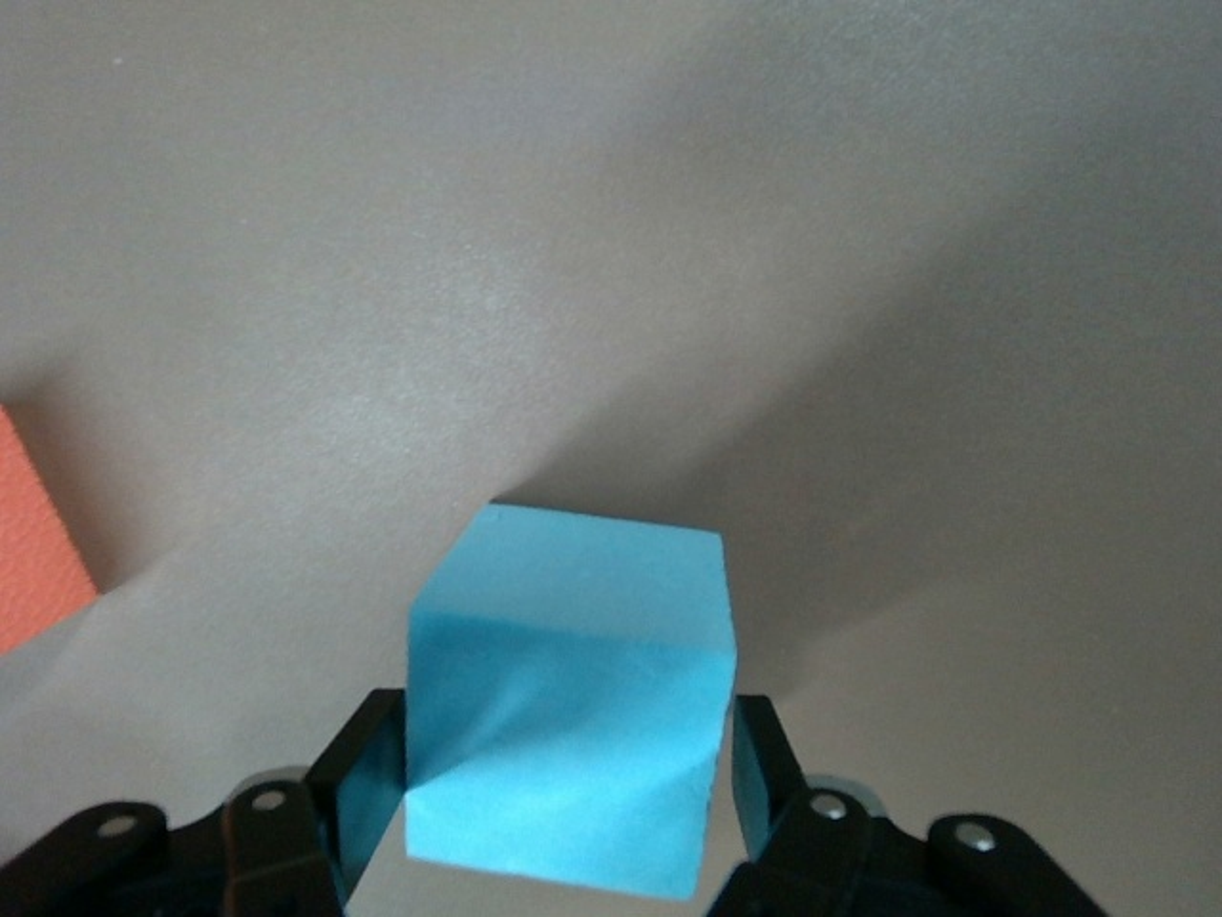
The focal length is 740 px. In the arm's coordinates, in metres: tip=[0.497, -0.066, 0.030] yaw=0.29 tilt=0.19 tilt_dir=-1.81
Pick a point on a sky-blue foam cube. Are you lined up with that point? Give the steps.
Sky-blue foam cube: at (573, 698)
Where the gripper would land: (570, 746)
Offset right in the image ≈ 0.005 m
Offset up in the image ≈ 0.026 m
Image right, in the arm's axes = (cos(yaw), sin(yaw)) = (cos(0.29), sin(0.29)) = (0.958, 0.286)
Image up, in the arm's axes = (-sin(yaw), cos(yaw)) = (-0.286, 0.958)
Move = offset right · image right + offset up · image up = 0.005 · (0.958, 0.286) + 0.026 · (-0.286, 0.958) = (-0.003, 0.026) m
Goal = tip + move = (0.497, -0.066) + (-0.003, 0.026) = (0.494, -0.040) m
Length of the move = √((-0.003)² + 0.026²) = 0.026 m
Lined up (within 0.02 m)? 0.026 ≥ 0.02, so no
